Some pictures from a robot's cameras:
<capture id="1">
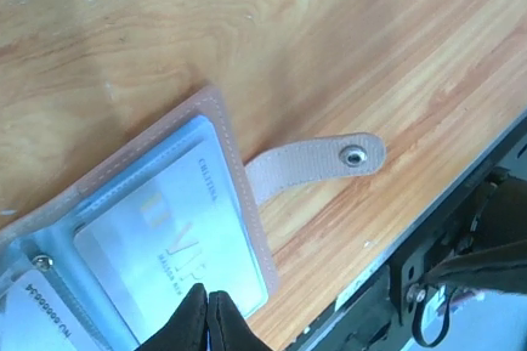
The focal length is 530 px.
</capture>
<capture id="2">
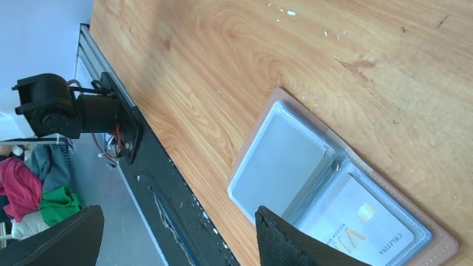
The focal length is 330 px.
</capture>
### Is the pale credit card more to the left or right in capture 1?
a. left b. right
a. left

